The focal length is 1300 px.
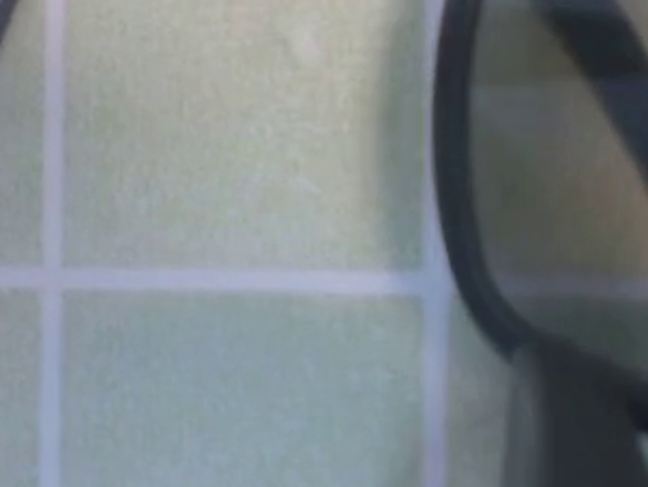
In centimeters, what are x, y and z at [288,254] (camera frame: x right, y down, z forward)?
(-0.4, 0.1, 16.0)

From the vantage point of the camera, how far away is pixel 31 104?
0.165 metres

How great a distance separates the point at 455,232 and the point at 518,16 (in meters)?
0.026

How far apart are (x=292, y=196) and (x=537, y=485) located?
7.5cm

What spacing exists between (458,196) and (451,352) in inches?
0.79

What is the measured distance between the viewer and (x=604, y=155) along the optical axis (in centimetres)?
15.0

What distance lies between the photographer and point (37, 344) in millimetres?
166

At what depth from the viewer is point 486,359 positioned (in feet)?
0.514

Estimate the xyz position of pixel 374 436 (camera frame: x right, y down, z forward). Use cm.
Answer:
(0.6, 2.3, 15.9)

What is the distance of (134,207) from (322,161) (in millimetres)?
25

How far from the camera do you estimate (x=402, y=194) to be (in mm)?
157

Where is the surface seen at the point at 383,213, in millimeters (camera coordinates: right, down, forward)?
(7, -4, 158)

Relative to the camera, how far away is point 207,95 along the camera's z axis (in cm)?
16.1

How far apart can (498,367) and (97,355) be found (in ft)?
0.165

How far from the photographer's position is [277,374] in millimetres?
161

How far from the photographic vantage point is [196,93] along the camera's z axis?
0.529 feet

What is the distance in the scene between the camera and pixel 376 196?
0.158 m
